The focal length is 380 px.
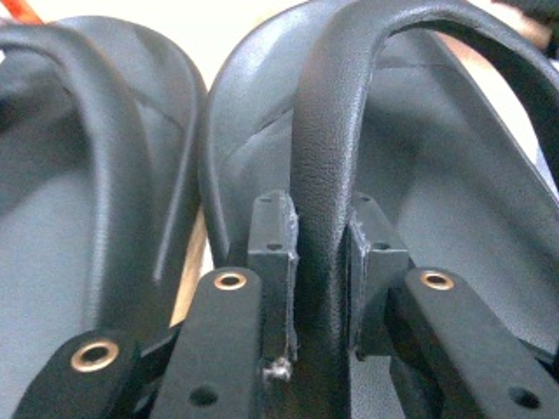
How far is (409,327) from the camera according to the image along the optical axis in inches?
2.64

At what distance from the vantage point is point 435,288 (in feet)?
0.22

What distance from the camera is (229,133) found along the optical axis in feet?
0.56

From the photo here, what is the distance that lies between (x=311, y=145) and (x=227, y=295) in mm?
46

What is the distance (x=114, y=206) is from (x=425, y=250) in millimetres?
135

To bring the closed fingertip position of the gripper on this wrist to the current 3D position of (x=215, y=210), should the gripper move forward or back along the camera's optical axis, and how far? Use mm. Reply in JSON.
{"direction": "forward", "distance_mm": 30}

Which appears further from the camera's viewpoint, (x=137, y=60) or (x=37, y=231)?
(x=137, y=60)

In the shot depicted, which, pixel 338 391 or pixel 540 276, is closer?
pixel 338 391

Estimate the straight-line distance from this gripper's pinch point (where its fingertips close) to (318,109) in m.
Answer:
0.04

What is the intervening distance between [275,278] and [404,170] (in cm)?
13.9

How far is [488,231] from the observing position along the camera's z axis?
18.4cm

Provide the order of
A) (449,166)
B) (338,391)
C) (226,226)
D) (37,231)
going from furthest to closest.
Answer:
(449,166) → (37,231) → (226,226) → (338,391)

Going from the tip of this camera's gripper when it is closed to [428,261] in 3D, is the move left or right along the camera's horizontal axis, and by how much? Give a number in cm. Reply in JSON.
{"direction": "right", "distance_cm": 5.9}

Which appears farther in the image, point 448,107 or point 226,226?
point 448,107

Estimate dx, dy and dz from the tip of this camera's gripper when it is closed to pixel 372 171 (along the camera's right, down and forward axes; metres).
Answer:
(0.038, -0.027, 0.078)

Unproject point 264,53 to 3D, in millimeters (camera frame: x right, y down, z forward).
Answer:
(-7, -75, 181)

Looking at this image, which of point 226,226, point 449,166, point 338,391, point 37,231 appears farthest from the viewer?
point 449,166

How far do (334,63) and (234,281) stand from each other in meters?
0.06

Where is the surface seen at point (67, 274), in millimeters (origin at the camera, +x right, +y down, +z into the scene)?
(-93, 29, 165)

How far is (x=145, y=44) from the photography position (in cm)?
21.1

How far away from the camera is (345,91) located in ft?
0.31

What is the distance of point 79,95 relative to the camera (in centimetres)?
14.6

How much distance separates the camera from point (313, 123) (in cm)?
9.7

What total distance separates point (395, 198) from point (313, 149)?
103 millimetres

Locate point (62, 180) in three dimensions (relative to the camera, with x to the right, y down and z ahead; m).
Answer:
(-0.110, -0.015, 0.190)

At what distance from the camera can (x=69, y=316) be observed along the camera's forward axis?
0.15 m

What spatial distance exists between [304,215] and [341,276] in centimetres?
1.7
